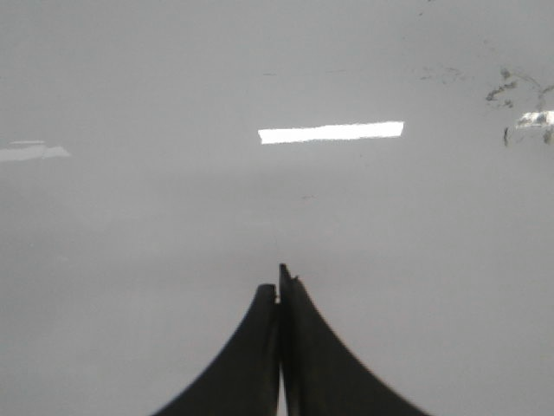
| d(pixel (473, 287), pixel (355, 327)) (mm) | 101 |
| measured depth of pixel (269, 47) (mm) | 342 |
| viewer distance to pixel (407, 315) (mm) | 356 |
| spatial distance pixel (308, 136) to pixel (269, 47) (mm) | 77 |
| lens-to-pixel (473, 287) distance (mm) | 350 |
